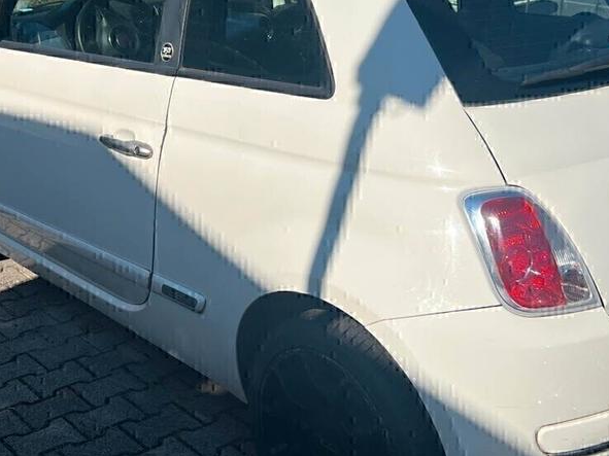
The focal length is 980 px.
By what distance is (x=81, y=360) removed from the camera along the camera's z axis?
3.85 metres

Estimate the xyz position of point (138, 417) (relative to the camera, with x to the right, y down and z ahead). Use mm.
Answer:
(-594, 674, 3515)

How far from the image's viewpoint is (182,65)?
10.1 feet

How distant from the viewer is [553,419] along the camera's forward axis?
2.42 meters

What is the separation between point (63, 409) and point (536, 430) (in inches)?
71.0

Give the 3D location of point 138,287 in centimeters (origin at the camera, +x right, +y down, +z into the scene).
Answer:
(-56, 20, 330)

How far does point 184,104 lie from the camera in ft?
9.88

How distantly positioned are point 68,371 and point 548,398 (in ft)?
6.64

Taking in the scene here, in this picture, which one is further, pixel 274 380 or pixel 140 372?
pixel 140 372

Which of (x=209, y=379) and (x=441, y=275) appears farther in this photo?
(x=209, y=379)

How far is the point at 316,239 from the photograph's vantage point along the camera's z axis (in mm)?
2640

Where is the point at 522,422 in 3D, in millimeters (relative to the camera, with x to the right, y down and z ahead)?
(509, 454, 2412)

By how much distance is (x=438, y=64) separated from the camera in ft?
8.32

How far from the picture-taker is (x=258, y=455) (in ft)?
10.3

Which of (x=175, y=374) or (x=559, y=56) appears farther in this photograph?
(x=175, y=374)

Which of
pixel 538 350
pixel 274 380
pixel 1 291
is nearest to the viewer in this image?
pixel 538 350

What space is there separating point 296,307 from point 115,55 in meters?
1.18

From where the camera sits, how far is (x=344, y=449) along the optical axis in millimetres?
2715

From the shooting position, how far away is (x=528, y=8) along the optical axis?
285cm

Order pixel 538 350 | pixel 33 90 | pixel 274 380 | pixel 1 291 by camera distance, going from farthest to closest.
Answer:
pixel 1 291 > pixel 33 90 > pixel 274 380 > pixel 538 350

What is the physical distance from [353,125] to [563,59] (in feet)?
2.07

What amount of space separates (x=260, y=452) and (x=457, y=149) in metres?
1.17

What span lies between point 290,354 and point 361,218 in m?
0.47
